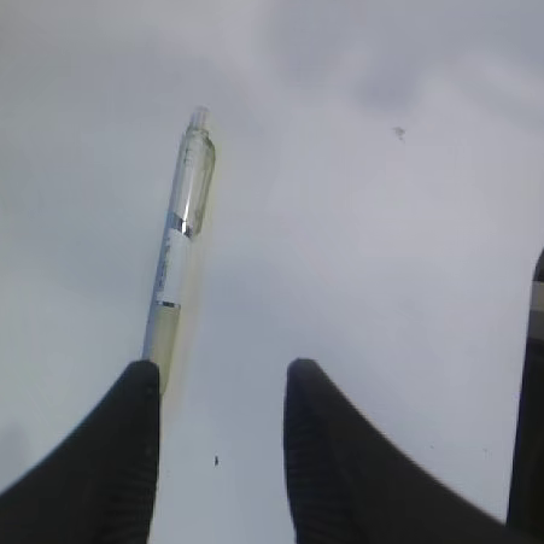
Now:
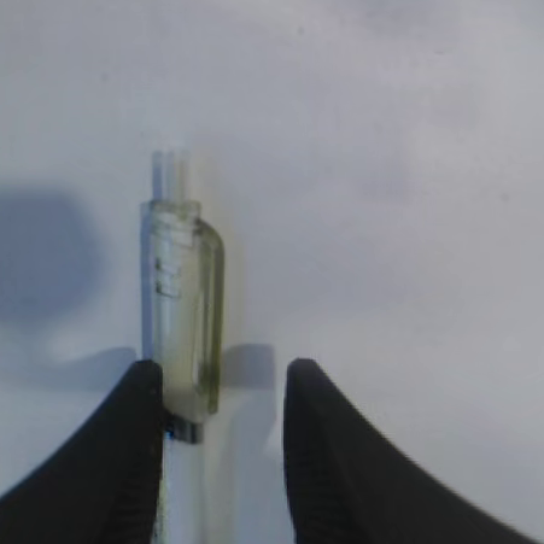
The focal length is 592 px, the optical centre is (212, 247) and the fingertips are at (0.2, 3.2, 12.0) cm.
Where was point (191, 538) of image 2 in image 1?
[177, 285]
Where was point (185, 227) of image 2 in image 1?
[201, 138]
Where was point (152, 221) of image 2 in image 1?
[188, 134]
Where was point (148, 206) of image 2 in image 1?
[186, 131]
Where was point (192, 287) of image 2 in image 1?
[199, 164]
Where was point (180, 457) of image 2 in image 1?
[179, 239]
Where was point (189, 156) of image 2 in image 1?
[208, 112]
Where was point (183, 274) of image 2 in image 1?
[197, 157]
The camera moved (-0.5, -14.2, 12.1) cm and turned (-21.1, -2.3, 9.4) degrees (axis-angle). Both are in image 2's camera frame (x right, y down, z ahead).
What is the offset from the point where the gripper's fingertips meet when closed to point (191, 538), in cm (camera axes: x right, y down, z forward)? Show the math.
Match in image 1: (177, 285)
Lens distortion: small
With the camera's turn undone = (177, 285) rotated by (21.1, 2.3, -9.4) degrees = (188, 66)
Shift in y = 66 − 538 = -472 px
Pixels from centre = 66 − 247 = -181 px
Depth = (focal length × move down − pixels from centre × move ahead) ÷ shift = (592 × (-14.2) − (-181) × 12.1) ÷ (-472) = (-8406.4 − (-2190.1)) ÷ (-472) = -6216.3 ÷ (-472) = 13.2 cm
Right of the camera = (x − centre x) × depth ÷ focal length = (191 − 212) × 13.2 ÷ 592 = -0.5 cm
Down from the camera = (y − centre y) × depth ÷ focal length = (538 − 247) × 13.2 ÷ 592 = 6.5 cm
Offset = (right, down, depth) − fingertips = (-0.5, 6.5, 13.2) − (0.2, 3.2, 12.0) = (-0.7, 3.3, 1.2) cm
Is that point where the fingertips would close? no
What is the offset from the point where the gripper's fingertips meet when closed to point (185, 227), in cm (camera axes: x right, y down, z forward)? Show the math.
Match in image 1: (201, 138)
Lens distortion: small
With the camera's turn undone = (201, 138) rotated by (21.1, 2.3, -9.4) degrees = (185, -113)
Shift in y = -113 − 227 = -340 px
Pixels from centre = -113 − 247 = -360 px
Depth = (focal length × move down − pixels from centre × move ahead) ÷ shift = (592 × (-14.2) − (-360) × 12.1) ÷ (-340) = (-8406.4 − (-4356)) ÷ (-340) = -4050.4 ÷ (-340) = 11.9 cm
Right of the camera = (x − centre x) × depth ÷ focal length = (185 − 212) × 11.9 ÷ 592 = -0.5 cm
Down from the camera = (y − centre y) × depth ÷ focal length = (227 − 247) × 11.9 ÷ 592 = -0.4 cm
Offset = (right, down, depth) − fingertips = (-0.5, -0.4, 11.9) − (0.2, 3.2, 12.0) = (-0.7, -3.6, -0.1) cm
Is that point where the fingertips would close? no
